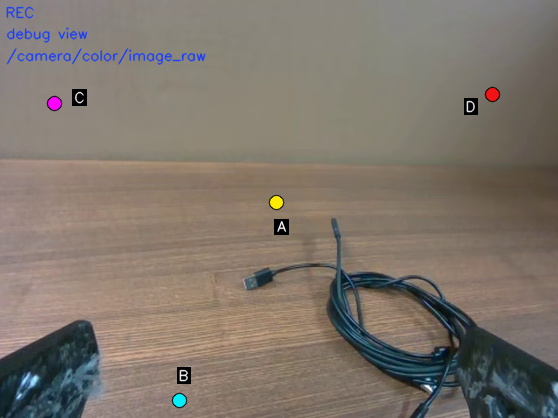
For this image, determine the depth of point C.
53.1 cm
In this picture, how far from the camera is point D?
71.5 cm
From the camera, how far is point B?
26.2 cm
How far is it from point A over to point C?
34.3 cm
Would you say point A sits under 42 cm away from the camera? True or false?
false
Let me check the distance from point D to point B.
74.8 cm
